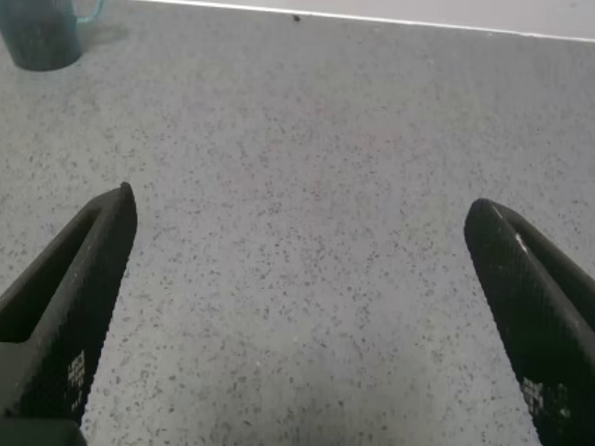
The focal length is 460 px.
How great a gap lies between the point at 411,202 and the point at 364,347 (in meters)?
0.146

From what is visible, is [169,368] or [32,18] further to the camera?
[32,18]

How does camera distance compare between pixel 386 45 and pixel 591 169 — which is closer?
pixel 591 169

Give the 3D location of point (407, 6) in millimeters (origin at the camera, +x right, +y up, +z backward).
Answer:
(144, 287, -617)

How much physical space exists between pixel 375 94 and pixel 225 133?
0.583 feet

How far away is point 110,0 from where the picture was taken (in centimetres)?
59.5

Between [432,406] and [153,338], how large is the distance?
0.172 m

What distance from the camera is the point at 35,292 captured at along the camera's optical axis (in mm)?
83

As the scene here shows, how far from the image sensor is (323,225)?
1.178ft

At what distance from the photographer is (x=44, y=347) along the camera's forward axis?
71 mm

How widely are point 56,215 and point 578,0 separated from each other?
676 mm

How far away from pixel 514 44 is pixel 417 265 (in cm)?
44.2

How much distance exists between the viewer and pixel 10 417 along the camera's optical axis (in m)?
0.061

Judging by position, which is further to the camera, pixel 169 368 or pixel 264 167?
pixel 264 167

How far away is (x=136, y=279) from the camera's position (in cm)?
30.4

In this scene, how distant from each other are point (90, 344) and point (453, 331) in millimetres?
269

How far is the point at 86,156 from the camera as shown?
0.380 metres

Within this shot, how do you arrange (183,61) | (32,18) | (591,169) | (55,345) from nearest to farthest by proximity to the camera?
(55,345), (32,18), (591,169), (183,61)

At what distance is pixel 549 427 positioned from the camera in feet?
0.286

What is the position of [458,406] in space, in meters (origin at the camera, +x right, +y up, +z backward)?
(0.094, -0.108, -0.274)

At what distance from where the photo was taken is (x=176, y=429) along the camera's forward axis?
0.242 meters

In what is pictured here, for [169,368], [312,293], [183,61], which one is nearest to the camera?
[169,368]

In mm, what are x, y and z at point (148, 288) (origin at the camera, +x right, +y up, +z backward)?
(-101, -44, -300)
